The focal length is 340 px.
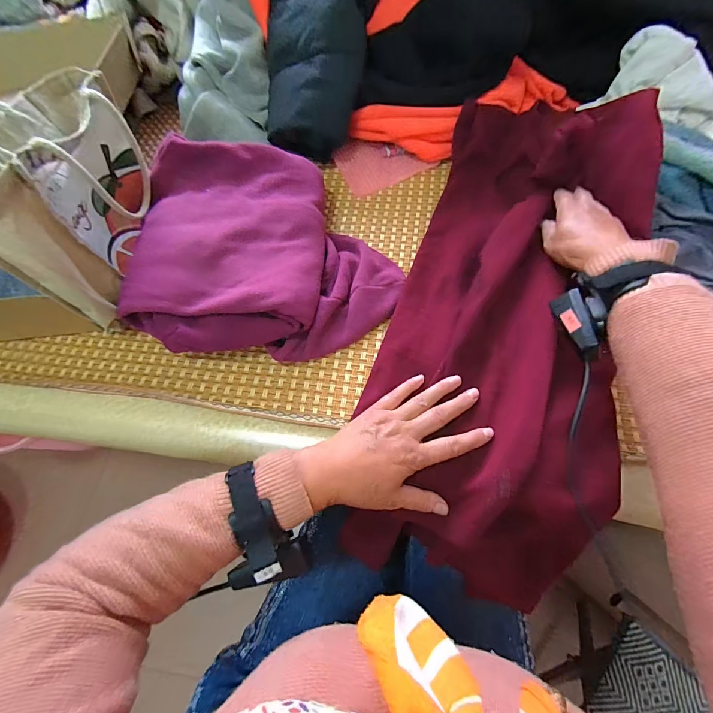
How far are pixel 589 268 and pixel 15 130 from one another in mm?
619

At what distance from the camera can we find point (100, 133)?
0.421 m

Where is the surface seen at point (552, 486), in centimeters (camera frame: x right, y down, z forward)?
(18.9, 12.5, 33.1)

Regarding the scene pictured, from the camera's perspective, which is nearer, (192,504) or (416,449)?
(192,504)

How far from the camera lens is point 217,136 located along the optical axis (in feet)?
1.938

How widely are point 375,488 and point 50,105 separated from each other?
0.572 m

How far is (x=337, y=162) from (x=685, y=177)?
1.646 feet

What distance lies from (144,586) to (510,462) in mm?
327

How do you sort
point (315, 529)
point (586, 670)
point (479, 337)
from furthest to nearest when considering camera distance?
point (586, 670)
point (315, 529)
point (479, 337)

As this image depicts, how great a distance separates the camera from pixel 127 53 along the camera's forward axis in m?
0.568

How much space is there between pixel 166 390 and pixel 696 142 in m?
0.763

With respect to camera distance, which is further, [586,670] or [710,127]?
[586,670]

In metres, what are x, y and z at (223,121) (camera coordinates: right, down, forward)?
(-0.224, -0.396, 0.580)

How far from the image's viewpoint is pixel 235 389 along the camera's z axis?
16.46 inches

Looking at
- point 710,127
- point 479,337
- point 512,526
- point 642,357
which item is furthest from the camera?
point 710,127

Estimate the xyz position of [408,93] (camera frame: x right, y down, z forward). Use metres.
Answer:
(0.082, -0.412, 0.537)

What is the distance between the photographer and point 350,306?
433 mm

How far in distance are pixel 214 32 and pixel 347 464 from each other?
2.461 feet

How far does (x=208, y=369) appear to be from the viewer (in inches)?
17.05

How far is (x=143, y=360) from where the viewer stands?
1.458 ft

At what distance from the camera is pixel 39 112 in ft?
1.291

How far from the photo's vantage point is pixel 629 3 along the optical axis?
52.0 centimetres

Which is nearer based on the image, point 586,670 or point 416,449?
point 416,449
